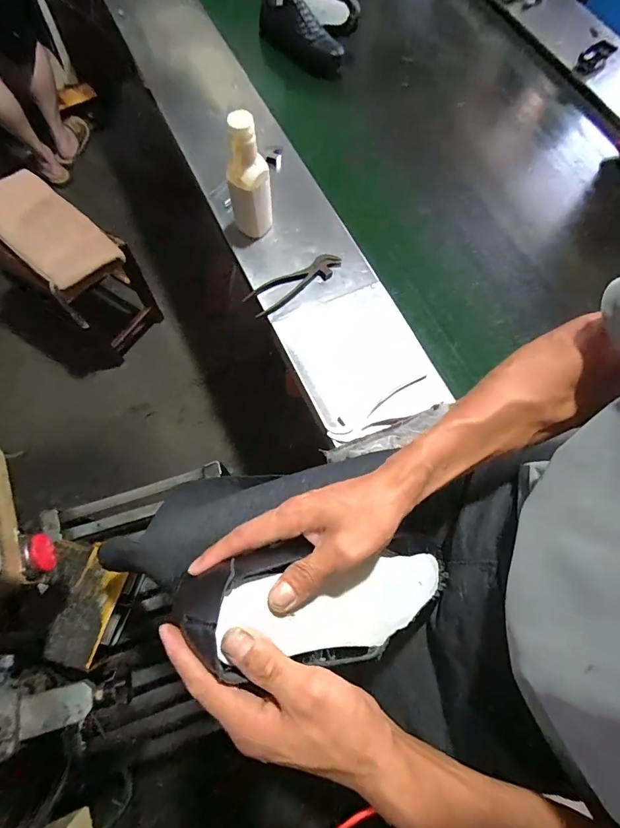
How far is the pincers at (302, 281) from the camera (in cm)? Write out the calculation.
Opposite edges: (256, 315), (341, 264)
Actual size ≈ 18.0 cm
Apparent size = sqrt((341 - 256)^2 + (315 - 264)^2) = 99 px
Focal length ≈ 400 px
Distance from the camera = focal length * actual size / apparent size = 400 * 18.0 / 99 = 72.7 cm
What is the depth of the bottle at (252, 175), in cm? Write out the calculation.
Opposite edges: (242, 109), (253, 239)
Actual size ≈ 22.1 cm
Apparent size = sqrt((253 - 242)^2 + (239 - 109)^2) = 130 px
Distance from the camera = focal length * actual size / apparent size = 400 * 22.1 / 130 = 68.0 cm
